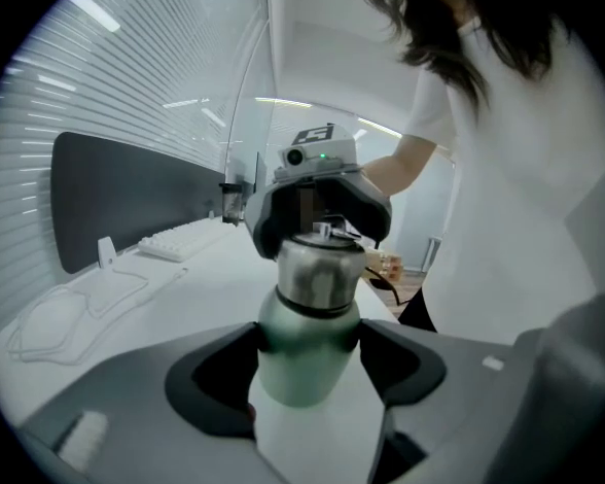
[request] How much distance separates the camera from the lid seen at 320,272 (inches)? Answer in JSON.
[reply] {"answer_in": 3.2}
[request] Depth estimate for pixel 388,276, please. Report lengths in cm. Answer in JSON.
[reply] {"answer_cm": 181.4}
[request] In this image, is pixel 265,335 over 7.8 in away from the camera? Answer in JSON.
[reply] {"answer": false}
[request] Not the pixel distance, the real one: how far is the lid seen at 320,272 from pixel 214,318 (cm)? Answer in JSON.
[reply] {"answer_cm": 16.4}
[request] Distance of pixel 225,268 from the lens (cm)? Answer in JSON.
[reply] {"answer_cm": 29.1}
